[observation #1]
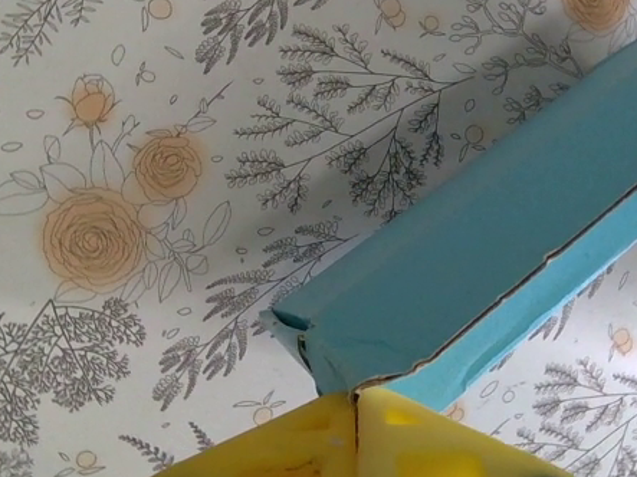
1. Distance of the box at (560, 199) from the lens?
0.119 metres
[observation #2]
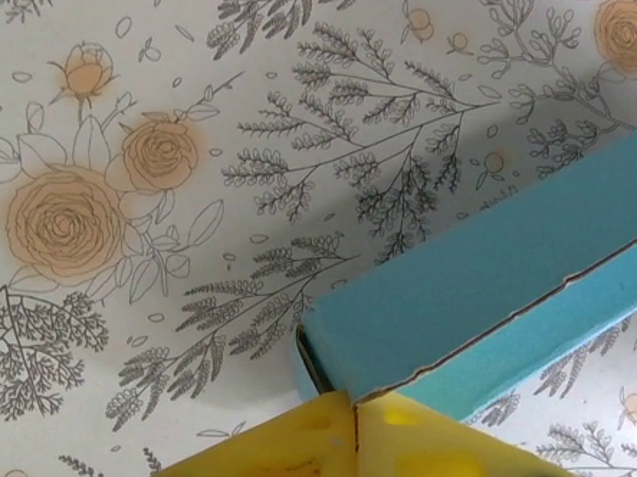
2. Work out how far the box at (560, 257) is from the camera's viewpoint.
0.111 metres
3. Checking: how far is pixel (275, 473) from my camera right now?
0.074 metres
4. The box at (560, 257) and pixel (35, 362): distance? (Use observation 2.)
0.180 metres
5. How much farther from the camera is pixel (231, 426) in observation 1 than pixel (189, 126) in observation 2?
0.035 metres
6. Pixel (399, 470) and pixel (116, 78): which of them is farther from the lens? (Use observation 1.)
pixel (116, 78)
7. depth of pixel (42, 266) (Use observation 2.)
0.204 metres
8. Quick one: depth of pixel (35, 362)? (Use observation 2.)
0.204 metres
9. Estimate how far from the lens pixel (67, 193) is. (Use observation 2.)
0.206 metres
